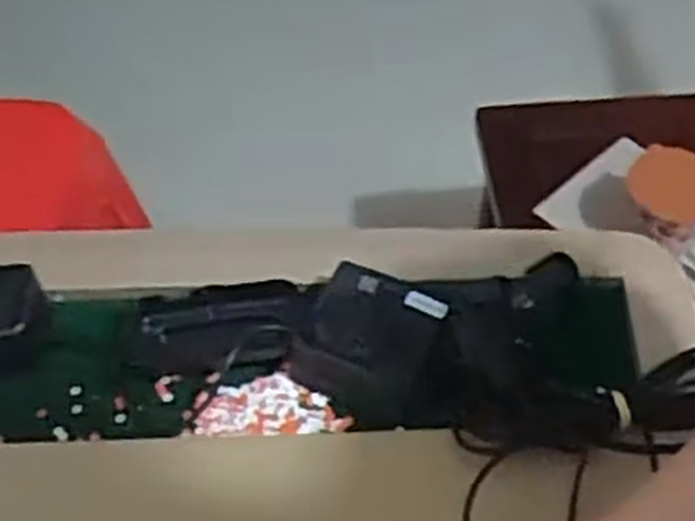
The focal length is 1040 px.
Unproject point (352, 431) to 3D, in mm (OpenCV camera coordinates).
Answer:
(4, 102, 628)

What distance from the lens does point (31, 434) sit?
65.1cm

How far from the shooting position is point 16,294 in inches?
25.77

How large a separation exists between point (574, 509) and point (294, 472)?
162mm

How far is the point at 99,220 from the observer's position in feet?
3.723

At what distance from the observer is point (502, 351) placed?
0.619 metres

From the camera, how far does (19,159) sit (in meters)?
1.078

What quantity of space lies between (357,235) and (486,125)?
1.702ft

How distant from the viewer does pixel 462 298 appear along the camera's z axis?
2.047 ft

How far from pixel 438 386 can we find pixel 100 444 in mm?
202

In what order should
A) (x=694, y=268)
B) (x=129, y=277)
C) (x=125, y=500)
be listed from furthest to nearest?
(x=694, y=268) > (x=129, y=277) > (x=125, y=500)

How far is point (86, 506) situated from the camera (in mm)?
602

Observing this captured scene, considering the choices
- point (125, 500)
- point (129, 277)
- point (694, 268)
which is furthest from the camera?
point (694, 268)

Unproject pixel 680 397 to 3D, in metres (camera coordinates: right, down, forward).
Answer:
(0.190, 0.078, 0.585)

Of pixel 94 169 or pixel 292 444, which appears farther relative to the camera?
pixel 94 169

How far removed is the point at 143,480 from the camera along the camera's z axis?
24.06 inches

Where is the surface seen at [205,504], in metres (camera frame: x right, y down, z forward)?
(-0.081, 0.139, 0.603)

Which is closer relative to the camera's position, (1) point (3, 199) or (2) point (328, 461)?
(2) point (328, 461)

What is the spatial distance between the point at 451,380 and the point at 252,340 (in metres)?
0.126

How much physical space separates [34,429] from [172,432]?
8.7cm

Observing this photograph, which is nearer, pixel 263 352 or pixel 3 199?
pixel 263 352

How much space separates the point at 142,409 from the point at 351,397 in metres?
0.129

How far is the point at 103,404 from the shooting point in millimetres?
655
